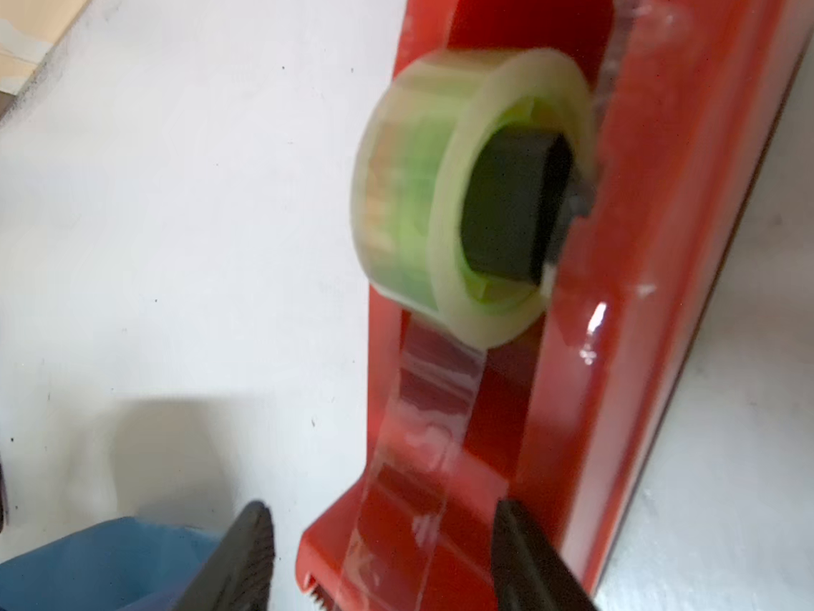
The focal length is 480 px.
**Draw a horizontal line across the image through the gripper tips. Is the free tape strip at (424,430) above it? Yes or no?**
Yes.

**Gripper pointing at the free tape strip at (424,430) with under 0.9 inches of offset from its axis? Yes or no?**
Yes

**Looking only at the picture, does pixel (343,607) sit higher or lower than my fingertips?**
Lower.

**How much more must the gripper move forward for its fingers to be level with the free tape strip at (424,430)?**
About 1.6 centimetres.

